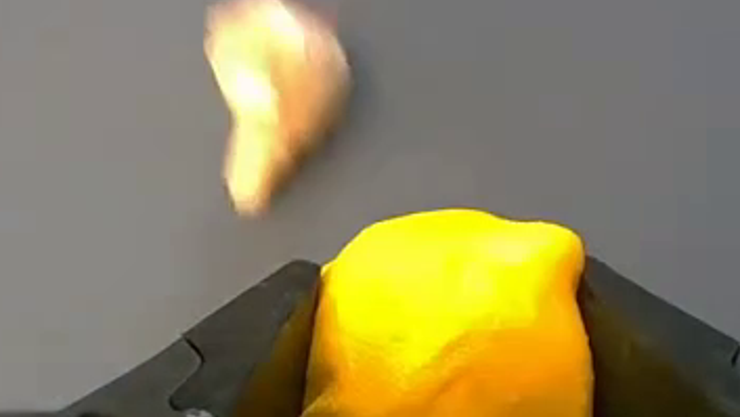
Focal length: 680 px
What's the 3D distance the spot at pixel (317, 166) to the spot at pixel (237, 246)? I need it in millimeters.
Approx. 41 millimeters

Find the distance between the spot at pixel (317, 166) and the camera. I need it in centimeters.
Approx. 24.0 centimeters

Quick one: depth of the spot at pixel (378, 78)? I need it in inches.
Approx. 9.3 inches

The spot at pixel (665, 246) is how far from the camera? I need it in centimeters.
Approx. 20.9 centimeters

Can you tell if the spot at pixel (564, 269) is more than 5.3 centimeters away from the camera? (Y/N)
Y

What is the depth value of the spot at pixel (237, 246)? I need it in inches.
Approx. 9.7 inches

